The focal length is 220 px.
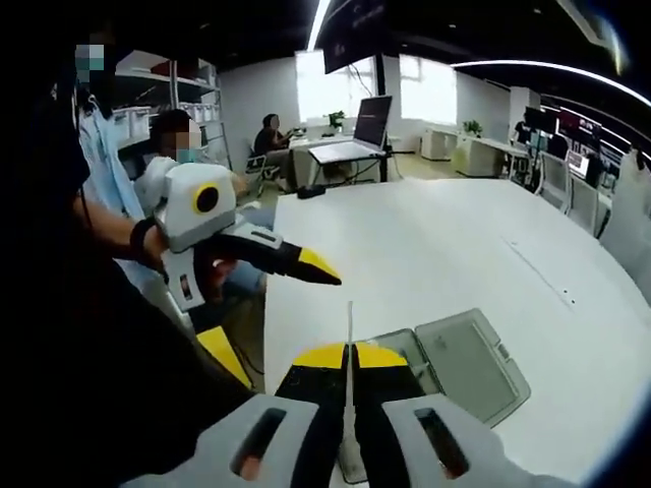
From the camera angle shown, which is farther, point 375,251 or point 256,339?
point 256,339

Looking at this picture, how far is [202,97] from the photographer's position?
2.27m

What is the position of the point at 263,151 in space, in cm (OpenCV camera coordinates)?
(-123.8, -152.6, 303.2)

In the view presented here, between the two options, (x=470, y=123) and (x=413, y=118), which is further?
(x=413, y=118)

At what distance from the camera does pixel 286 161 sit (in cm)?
294.6

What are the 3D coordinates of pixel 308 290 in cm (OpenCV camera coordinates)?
(-5.7, 7.5, 36.9)

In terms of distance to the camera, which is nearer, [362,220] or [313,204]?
[362,220]

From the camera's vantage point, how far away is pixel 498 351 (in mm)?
207

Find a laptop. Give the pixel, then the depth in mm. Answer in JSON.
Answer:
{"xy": [374, 122], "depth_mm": 816}

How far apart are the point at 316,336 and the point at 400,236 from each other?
0.31 metres

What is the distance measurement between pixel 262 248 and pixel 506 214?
29.86 inches

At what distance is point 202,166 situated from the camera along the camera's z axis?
14.4cm

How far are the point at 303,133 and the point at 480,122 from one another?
4.77 meters

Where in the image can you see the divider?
(350, 320)

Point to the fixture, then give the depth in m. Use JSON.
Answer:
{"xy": [463, 361], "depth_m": 0.213}

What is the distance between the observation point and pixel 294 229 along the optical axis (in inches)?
21.66

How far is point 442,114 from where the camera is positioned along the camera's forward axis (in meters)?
4.13

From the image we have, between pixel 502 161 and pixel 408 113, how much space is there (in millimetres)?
2423

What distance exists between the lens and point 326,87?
3652 mm

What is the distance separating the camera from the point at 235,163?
3.97 m
